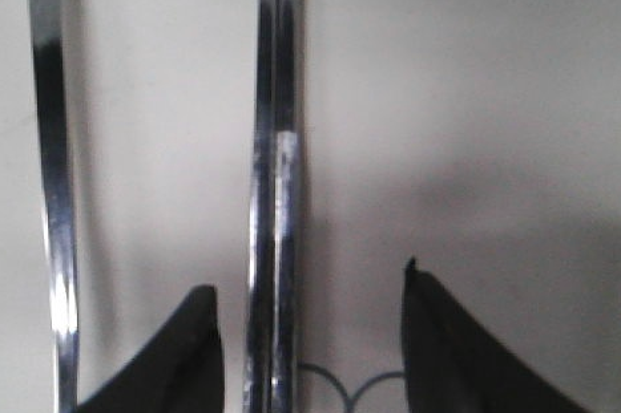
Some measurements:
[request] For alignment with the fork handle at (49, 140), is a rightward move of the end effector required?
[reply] No.
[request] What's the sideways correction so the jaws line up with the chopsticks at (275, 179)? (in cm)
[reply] Left: 0.9 centimeters.
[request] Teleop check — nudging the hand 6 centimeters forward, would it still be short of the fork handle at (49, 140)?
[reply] No.
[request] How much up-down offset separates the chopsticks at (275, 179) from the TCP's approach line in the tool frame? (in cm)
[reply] Up: 1.5 centimeters.
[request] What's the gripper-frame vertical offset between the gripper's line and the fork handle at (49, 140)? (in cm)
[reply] Up: 2.2 centimeters.
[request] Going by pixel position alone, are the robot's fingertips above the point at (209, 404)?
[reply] Yes.
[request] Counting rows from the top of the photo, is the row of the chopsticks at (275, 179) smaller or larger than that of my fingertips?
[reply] Smaller.
